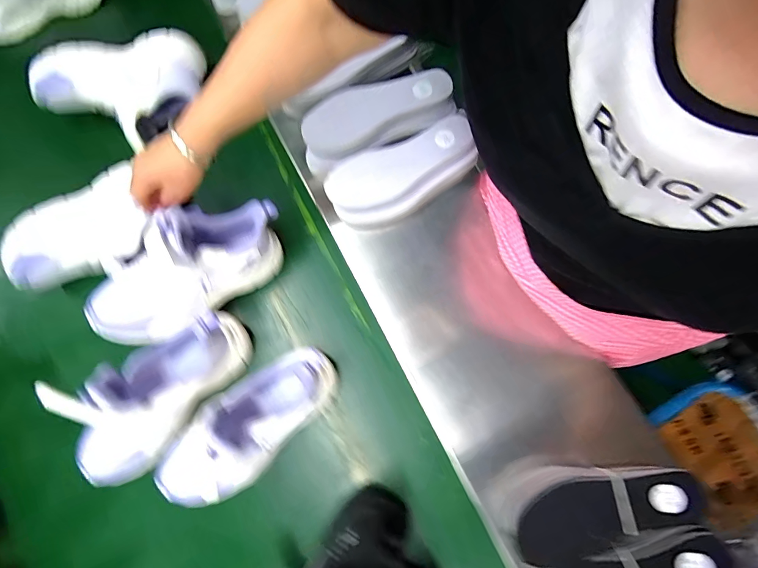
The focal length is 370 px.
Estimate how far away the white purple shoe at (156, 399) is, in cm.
42.8
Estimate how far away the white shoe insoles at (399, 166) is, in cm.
51.5
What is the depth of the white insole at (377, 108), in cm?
50.8
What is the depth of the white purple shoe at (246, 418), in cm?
43.1
